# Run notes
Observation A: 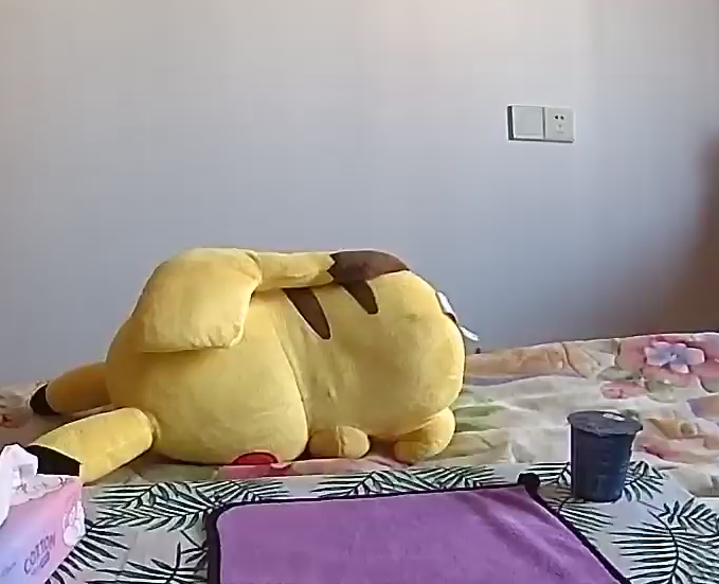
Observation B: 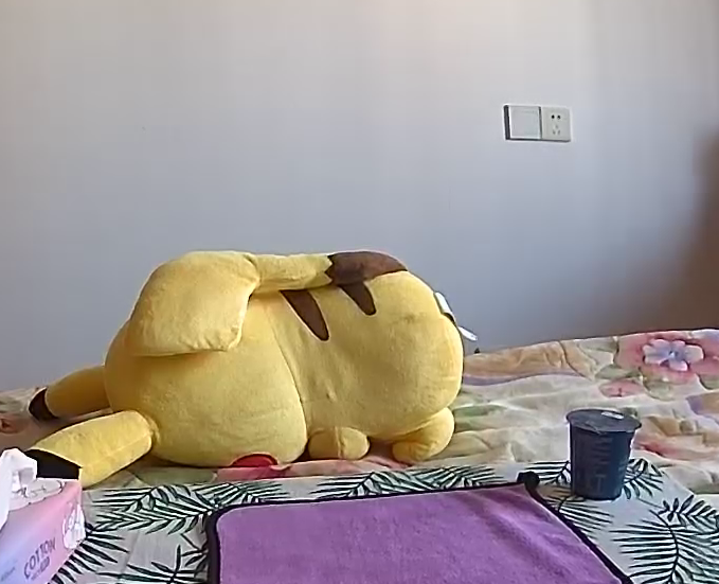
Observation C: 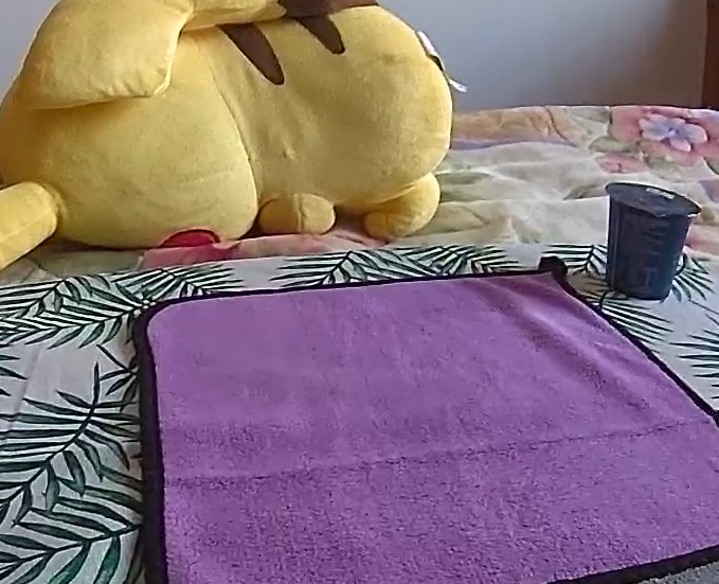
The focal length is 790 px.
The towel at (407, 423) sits 0.35 metres from the camera.
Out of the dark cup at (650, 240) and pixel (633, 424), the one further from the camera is the dark cup at (650, 240).
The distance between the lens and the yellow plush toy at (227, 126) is 0.59 metres.
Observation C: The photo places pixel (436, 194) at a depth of 0.69 metres.
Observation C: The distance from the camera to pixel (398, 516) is 0.29 metres.
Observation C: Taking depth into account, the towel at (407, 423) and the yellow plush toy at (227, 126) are 0.33 metres apart.
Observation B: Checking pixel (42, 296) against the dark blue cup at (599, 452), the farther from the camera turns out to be pixel (42, 296).
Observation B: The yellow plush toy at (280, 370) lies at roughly 0.78 metres from the camera.
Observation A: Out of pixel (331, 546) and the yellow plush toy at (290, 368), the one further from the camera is the yellow plush toy at (290, 368).
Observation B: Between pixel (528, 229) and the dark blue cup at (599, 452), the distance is 1.28 metres.
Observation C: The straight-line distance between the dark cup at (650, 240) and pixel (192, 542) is 0.36 metres.
